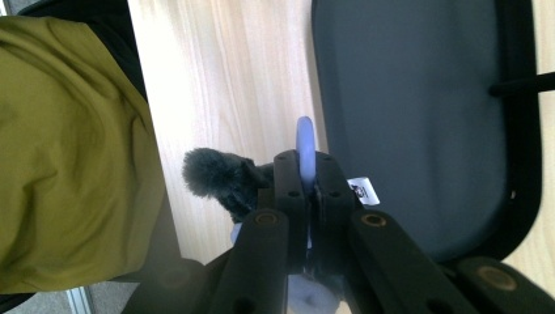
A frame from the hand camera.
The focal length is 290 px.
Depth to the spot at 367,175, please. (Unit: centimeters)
Depth: 25.9 cm.

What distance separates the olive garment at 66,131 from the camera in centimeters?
Looks like 31.3 cm.

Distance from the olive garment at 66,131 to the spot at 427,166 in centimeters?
About 37.3 cm.

